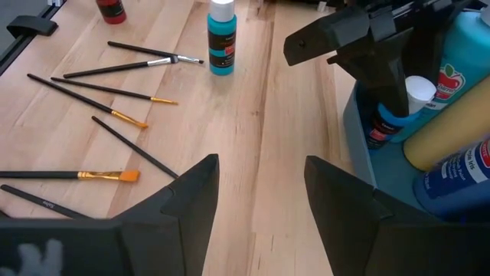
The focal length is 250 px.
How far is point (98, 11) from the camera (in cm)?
38.6
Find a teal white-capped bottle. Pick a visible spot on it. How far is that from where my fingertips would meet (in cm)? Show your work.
Where the fingertips would meet: at (267, 181), depth ≈ 10.9 cm
Teal white-capped bottle: at (222, 38), depth ≈ 28.5 cm
Forward = object depth - fingertip depth = 28.5 - 10.9 = 17.6 cm
Right of the fingertips ≈ -3.4 cm
Down from the fingertips ≈ -13.4 cm
Straight-line distance = sqrt(forward^2 + right^2 + down^2) = sqrt(17.6^2 + (-3.4)^2 + (-13.4)^2) = 22.4 cm
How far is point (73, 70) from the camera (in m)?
0.321
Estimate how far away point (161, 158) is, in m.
0.267
